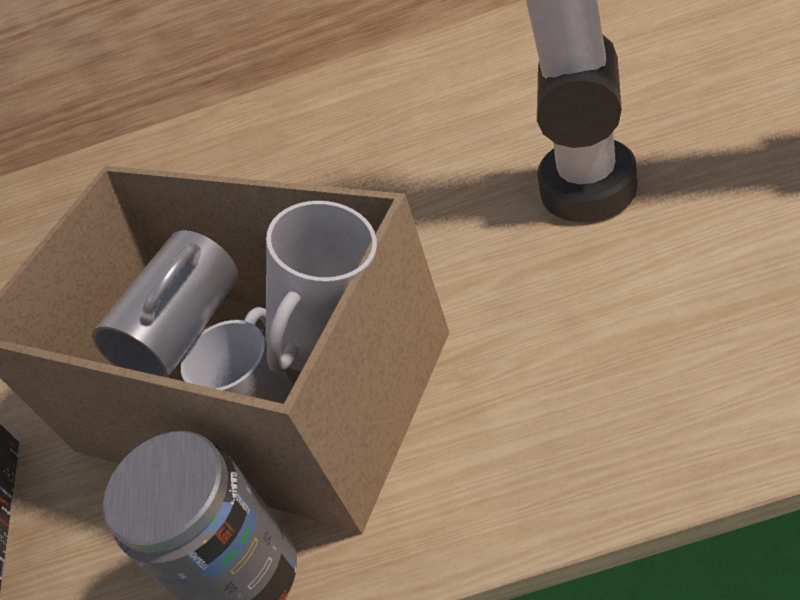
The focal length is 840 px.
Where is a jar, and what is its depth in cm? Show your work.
Position in the image: (197, 522)
Edge pixels: (147, 571), (253, 490)
Apparent span = √((253 − 147)² + (571 − 490)²) = 133 px
Real span ≈ 8.4 cm
Depth = focal length × real span / apparent span = 840 × 8.4 / 133 = 53.1 cm
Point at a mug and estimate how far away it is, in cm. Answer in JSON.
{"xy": [315, 253], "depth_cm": 66.2}
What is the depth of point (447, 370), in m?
0.727
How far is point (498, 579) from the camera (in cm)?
59.6
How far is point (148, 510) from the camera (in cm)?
52.9
